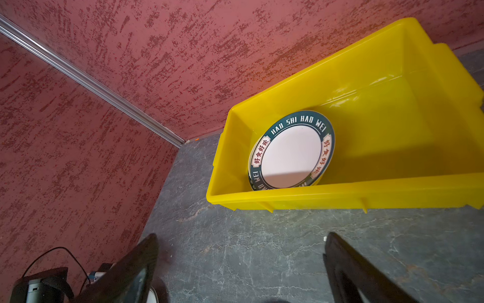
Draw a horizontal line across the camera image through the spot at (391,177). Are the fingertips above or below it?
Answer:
Below.
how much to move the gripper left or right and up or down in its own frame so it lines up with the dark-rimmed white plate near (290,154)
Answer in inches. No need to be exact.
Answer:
Right: 4 inches and down: 3 inches.
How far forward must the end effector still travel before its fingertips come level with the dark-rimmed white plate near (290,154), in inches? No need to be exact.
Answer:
About 9 inches.
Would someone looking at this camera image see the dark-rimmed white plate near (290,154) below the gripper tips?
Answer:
No.
